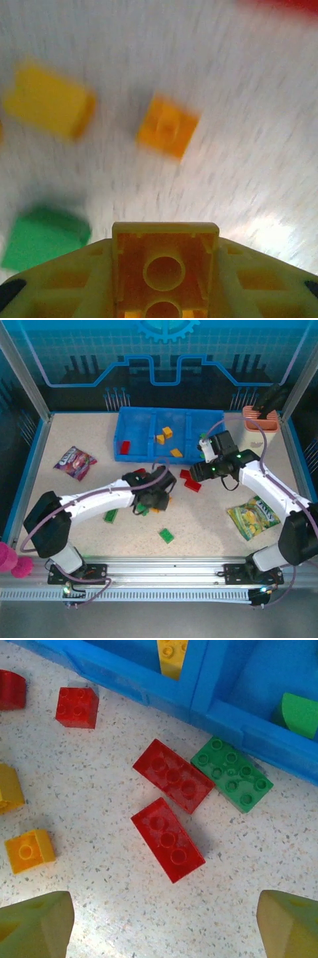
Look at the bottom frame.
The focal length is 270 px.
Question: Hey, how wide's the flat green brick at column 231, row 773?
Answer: 1.3 inches

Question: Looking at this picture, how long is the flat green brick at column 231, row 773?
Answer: 2.5 inches

